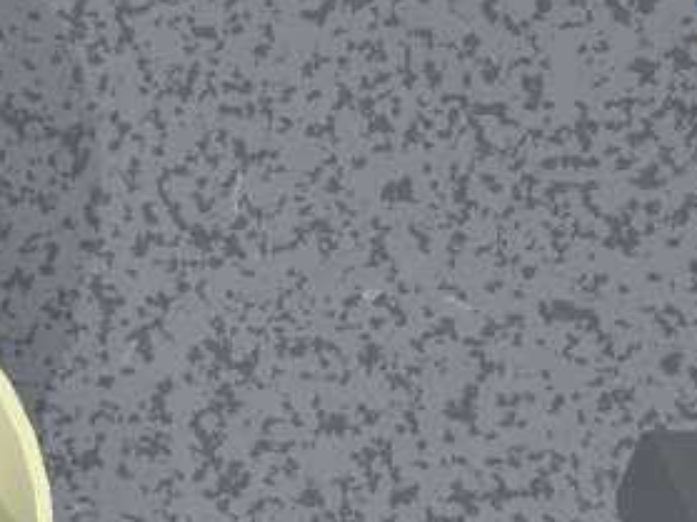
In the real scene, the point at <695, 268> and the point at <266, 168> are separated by 10 centimetres, point to point.
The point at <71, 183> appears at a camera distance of 24 centimetres.
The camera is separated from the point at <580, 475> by 25 centimetres.
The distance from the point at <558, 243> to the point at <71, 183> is 11 centimetres.
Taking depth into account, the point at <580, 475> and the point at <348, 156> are 9 centimetres apart.
